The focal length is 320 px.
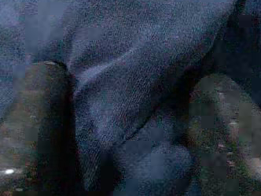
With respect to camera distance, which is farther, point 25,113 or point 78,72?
point 78,72

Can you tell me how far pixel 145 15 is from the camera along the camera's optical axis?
0.304 feet

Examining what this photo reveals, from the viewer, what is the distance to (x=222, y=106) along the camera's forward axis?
78mm

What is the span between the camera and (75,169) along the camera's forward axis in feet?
0.290

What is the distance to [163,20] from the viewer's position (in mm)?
92

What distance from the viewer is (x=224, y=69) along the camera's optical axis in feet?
0.355

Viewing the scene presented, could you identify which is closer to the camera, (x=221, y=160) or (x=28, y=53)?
(x=221, y=160)

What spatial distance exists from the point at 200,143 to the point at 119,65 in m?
0.030

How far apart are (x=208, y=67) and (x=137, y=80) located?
0.028 meters

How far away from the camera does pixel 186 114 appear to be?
9.8 cm

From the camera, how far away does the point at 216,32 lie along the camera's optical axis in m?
0.095

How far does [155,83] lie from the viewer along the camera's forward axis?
0.091 m

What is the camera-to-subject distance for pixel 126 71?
8.9 centimetres

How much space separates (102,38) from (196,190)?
0.168 ft

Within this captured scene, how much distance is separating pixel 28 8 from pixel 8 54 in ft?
0.059

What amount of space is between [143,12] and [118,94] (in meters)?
0.026

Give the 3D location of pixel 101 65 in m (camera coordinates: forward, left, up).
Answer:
(0.093, 0.008, 0.010)

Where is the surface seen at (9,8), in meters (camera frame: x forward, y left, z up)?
(0.115, 0.046, 0.034)

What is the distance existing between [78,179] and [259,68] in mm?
70

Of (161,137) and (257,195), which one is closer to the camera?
(257,195)

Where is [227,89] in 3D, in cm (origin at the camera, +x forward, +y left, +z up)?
(8.6, -2.5, 0.2)
